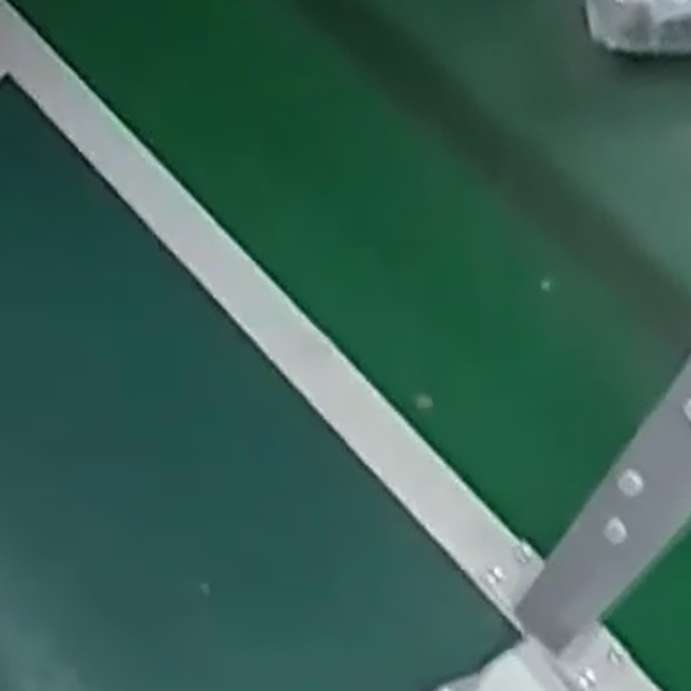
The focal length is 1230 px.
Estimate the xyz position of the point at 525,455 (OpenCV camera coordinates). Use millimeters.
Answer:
(163, 103, 1151)

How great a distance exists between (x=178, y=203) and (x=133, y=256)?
0.170 feet

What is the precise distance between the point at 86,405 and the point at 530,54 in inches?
18.62

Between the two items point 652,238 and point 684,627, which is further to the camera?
point 652,238

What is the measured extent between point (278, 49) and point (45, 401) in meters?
0.449

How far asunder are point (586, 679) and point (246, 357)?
32.4 cm

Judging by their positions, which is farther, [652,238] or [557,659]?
[652,238]

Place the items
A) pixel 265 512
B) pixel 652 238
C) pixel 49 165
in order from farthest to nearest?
pixel 652 238 → pixel 49 165 → pixel 265 512

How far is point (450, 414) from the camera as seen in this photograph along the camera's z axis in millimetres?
1199

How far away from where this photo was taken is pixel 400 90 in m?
1.136

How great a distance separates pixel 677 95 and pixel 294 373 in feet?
1.220

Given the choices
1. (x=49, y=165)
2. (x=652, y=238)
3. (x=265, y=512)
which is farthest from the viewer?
(x=652, y=238)

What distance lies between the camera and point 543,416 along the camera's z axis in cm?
112.3

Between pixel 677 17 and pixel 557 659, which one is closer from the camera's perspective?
pixel 557 659

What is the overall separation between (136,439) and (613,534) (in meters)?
0.396

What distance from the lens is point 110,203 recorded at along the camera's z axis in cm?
92.3

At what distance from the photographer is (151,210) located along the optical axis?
0.922 meters

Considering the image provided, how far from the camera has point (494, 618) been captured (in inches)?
30.34

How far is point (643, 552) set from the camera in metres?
0.635

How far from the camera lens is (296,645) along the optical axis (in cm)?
76.8

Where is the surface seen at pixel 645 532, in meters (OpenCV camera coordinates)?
(0.146, 0.093, 0.617)

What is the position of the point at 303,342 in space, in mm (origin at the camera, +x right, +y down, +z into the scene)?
(-31, -1, 883)

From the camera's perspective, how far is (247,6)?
1.173 metres
